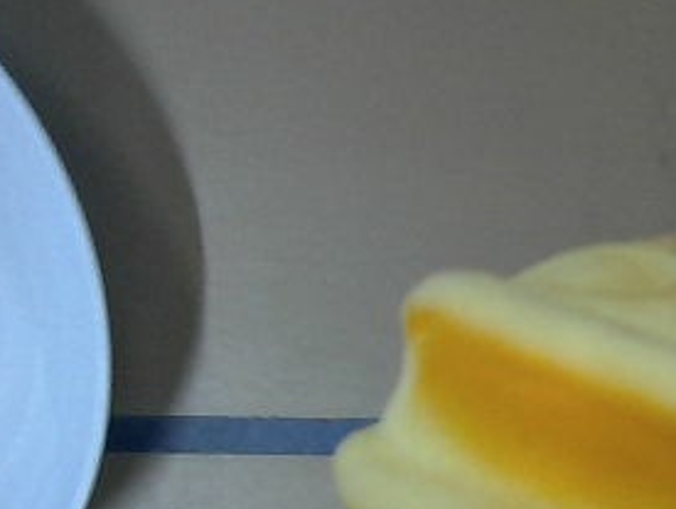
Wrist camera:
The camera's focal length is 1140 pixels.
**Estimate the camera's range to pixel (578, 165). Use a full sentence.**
Along the camera's viewing axis, pixel (578, 165) is 26.4 cm out.

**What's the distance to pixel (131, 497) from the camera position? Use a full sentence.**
Pixel (131, 497) has a depth from the camera of 30.0 cm.

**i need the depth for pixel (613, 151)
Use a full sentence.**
The photo places pixel (613, 151) at a depth of 26.2 cm.

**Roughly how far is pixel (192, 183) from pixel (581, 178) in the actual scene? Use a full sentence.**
Taking depth into account, pixel (192, 183) and pixel (581, 178) are 9.3 cm apart.

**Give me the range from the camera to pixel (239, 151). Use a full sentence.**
Pixel (239, 151) is at a depth of 27.8 cm.

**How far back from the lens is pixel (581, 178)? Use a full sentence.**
The photo places pixel (581, 178) at a depth of 26.4 cm.

